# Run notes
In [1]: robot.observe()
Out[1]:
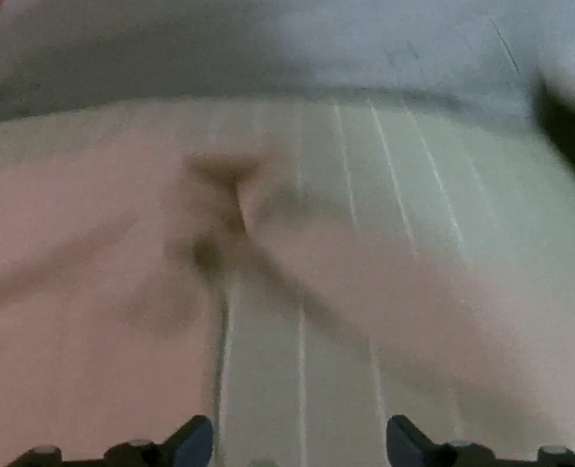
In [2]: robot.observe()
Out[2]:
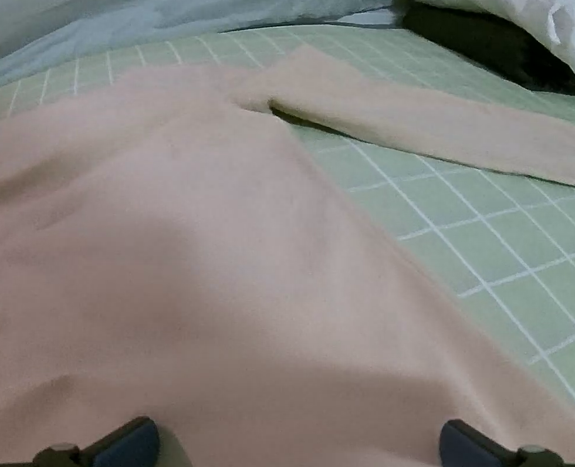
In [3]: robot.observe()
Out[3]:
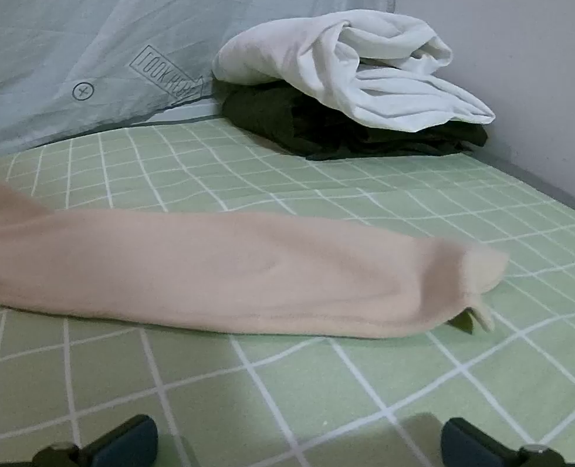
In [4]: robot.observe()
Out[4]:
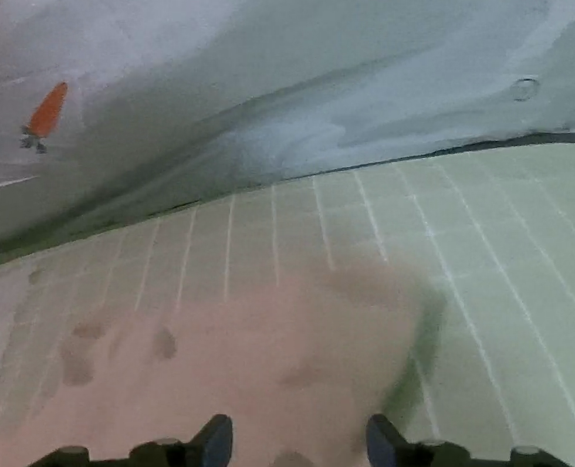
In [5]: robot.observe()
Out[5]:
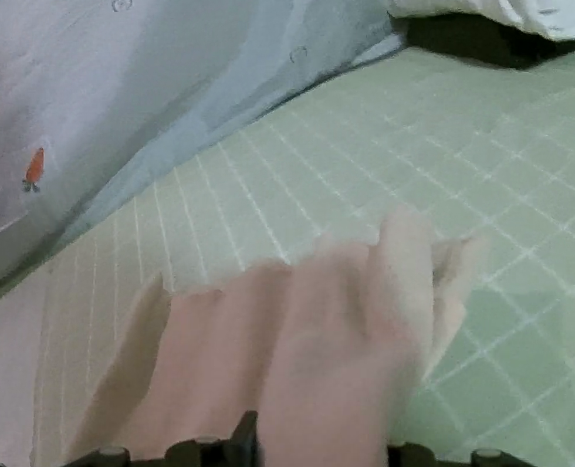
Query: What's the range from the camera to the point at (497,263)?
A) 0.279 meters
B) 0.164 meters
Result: A) 0.279 meters
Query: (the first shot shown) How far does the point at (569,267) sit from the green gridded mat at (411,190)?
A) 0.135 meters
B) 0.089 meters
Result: A) 0.135 meters
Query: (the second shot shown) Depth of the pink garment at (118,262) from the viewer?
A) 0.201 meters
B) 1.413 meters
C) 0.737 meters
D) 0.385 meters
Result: A) 0.201 meters
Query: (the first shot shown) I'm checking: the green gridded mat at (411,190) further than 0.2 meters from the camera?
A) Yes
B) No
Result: A) Yes
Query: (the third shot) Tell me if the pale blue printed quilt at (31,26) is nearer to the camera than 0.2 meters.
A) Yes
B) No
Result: B) No
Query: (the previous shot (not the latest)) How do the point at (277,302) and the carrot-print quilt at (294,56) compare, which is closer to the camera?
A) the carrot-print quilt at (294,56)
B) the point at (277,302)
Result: B) the point at (277,302)
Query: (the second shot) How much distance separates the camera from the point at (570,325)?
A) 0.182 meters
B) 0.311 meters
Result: A) 0.182 meters
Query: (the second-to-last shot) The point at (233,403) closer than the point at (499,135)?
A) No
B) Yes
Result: B) Yes
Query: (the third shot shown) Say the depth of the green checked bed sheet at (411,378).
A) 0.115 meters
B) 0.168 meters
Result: B) 0.168 meters
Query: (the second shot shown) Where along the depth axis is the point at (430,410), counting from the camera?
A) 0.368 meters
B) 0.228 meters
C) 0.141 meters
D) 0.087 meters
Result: C) 0.141 meters
